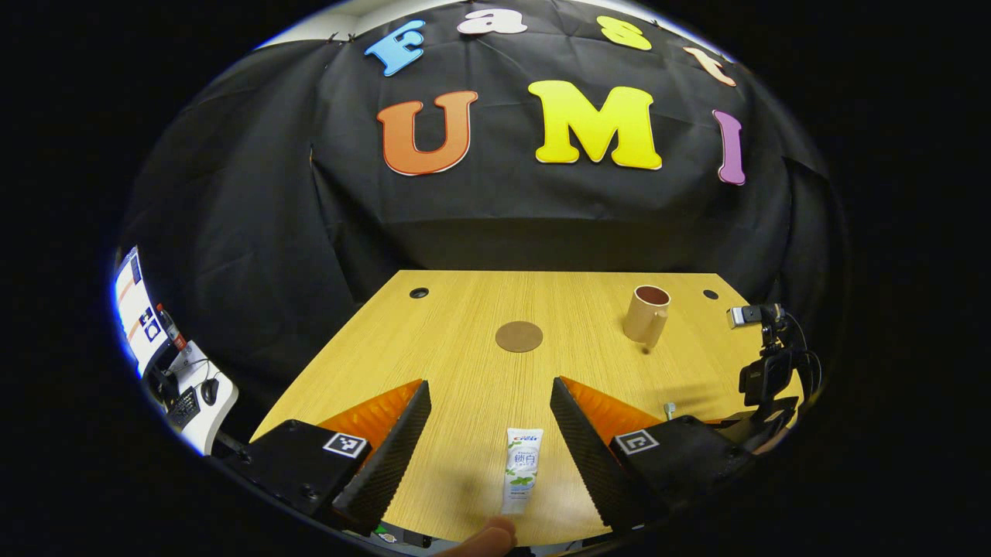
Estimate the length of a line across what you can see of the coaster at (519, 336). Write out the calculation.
Real size ≈ 8.1 cm
Edge pixels: (495, 336), (543, 336)
Size in the image = 543 − 495 = 48 px
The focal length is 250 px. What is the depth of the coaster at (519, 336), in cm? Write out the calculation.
Distance from the camera = focal length × real size / size in the image = 250 × 8.1 / 48 = 42.2 cm
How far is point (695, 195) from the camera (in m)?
0.464
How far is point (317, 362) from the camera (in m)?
0.347
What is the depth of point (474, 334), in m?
0.422
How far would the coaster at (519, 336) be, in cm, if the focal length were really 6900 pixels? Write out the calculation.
Distance from the camera = focal length × real size / size in the image = 6900 × 8.1 / 48 = 1164.4 cm
